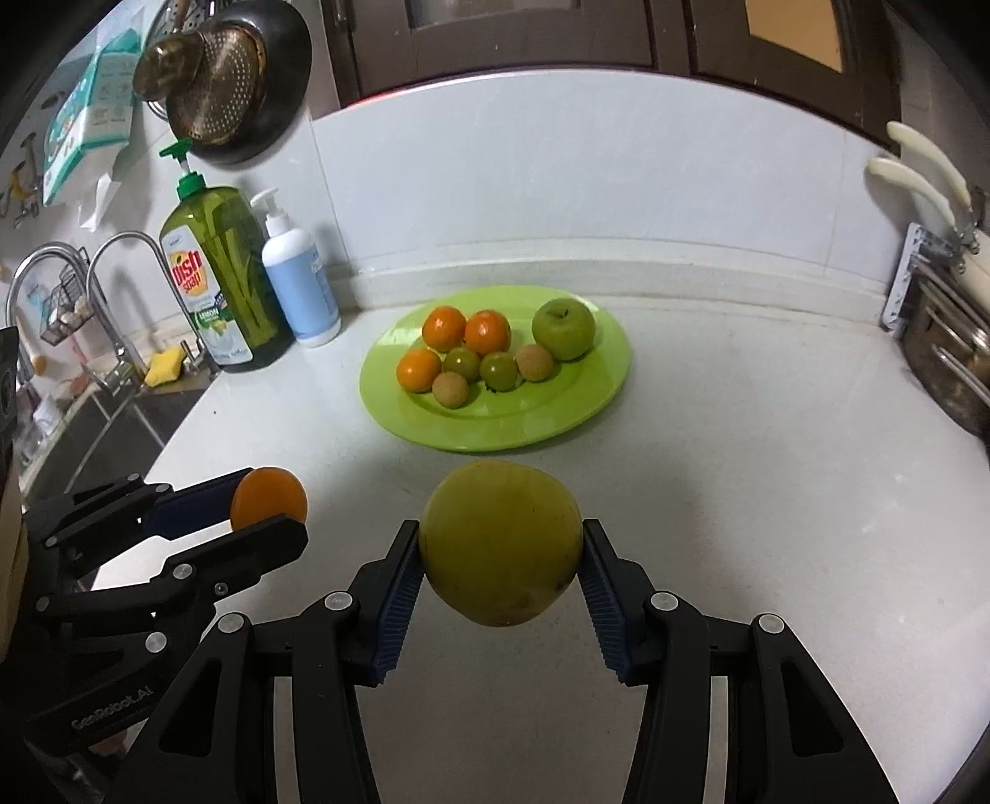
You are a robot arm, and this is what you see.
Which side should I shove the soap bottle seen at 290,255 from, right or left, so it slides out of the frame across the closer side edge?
right
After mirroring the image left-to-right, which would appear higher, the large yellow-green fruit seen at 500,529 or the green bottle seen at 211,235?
the green bottle
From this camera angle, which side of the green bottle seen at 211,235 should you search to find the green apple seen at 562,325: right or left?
right
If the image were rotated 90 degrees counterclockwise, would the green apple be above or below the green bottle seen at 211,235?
above
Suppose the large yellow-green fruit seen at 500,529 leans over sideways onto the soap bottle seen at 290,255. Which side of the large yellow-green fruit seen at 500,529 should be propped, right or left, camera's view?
left
